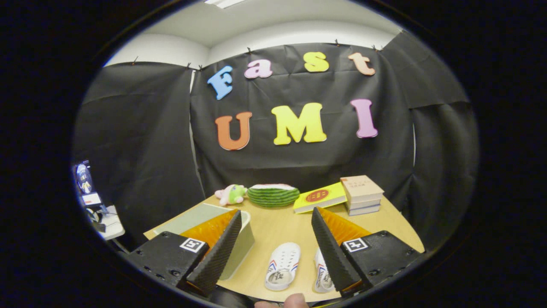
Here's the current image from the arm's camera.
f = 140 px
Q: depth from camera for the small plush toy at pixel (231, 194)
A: Somewhere near 79.4 cm.
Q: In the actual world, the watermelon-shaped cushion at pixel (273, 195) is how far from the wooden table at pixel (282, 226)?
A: 20.3 cm
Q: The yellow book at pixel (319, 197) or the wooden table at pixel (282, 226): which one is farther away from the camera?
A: The yellow book lies farther out.
